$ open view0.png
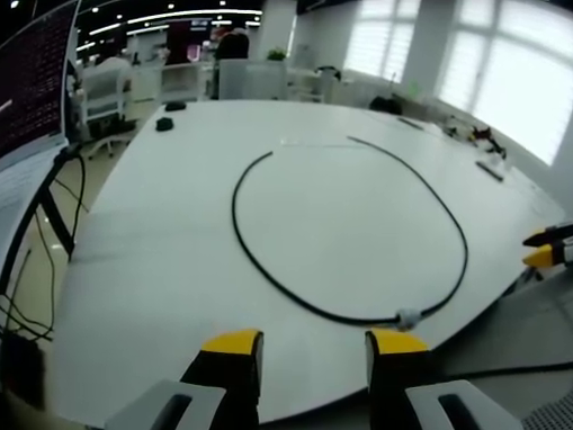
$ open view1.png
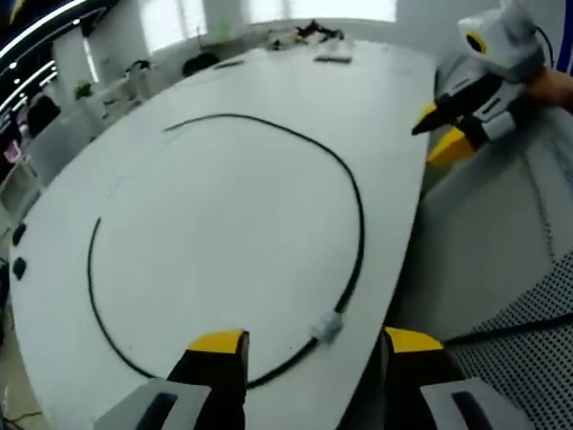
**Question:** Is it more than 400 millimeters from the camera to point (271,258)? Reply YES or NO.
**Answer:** NO

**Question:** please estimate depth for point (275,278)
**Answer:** 262 millimeters

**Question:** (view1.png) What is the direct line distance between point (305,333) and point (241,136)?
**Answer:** 408 millimeters

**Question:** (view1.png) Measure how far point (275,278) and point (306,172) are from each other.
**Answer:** 186 millimeters

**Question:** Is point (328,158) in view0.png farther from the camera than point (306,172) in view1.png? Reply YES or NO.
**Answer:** YES

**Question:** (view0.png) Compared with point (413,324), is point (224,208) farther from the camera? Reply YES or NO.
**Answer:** YES

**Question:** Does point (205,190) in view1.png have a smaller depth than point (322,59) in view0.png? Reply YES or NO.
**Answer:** YES

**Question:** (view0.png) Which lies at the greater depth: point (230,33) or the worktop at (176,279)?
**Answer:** point (230,33)

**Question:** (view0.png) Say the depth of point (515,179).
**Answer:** 913 millimeters

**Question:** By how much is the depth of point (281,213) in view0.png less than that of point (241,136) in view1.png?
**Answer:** 90 millimeters

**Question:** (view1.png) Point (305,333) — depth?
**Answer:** 217 millimeters

